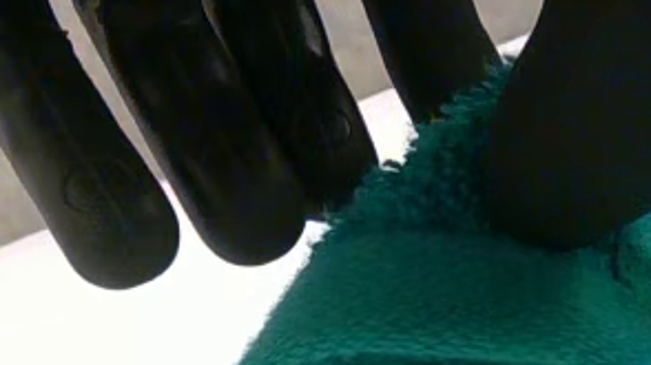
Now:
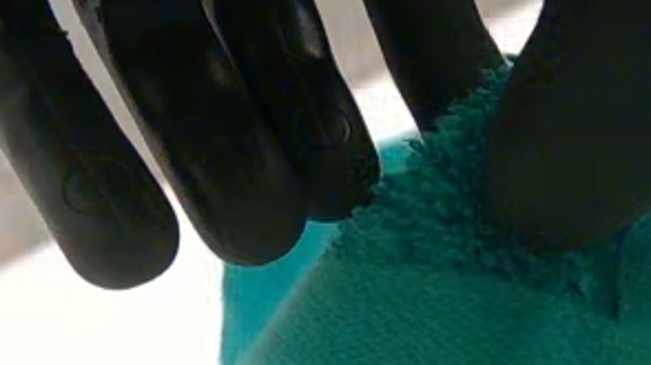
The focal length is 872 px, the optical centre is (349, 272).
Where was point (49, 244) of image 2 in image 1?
out of view
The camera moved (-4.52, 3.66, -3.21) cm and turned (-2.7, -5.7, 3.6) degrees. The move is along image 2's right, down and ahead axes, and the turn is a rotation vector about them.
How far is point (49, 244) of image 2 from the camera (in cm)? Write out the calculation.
In image 1: out of view, so can't triangulate
Depth by eye: about 67.4 cm
